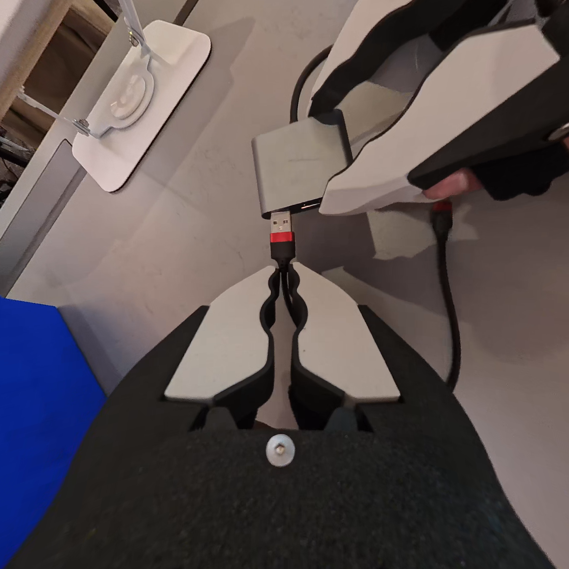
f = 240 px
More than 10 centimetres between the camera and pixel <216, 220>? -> yes
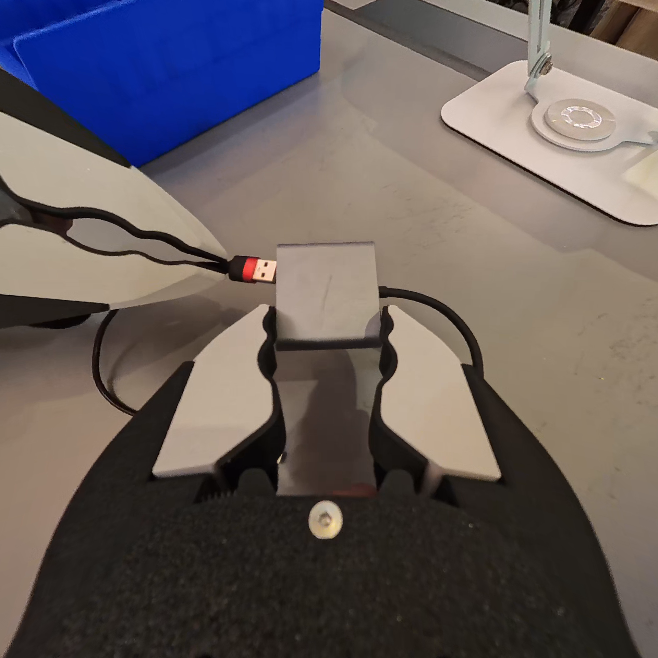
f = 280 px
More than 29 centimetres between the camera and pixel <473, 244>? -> no
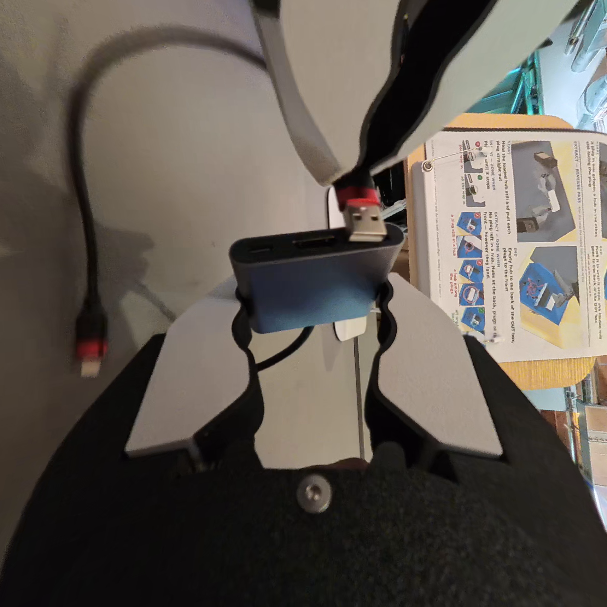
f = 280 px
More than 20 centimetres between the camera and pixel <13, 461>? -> no
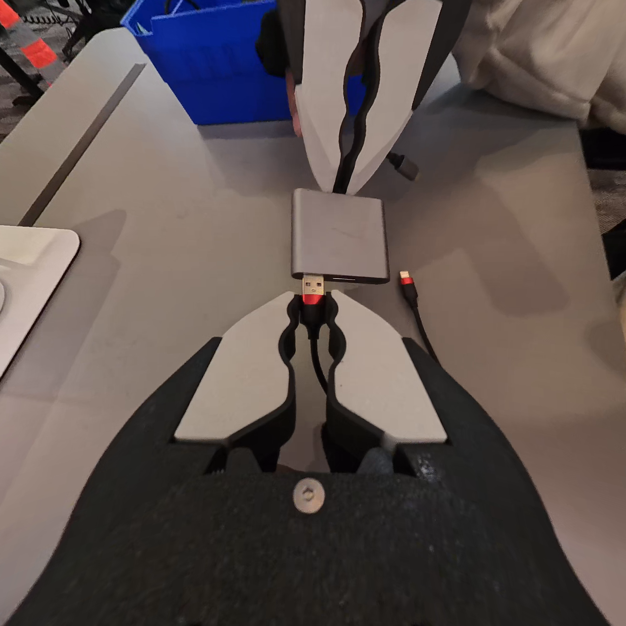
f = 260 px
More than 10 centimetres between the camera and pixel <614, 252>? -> yes
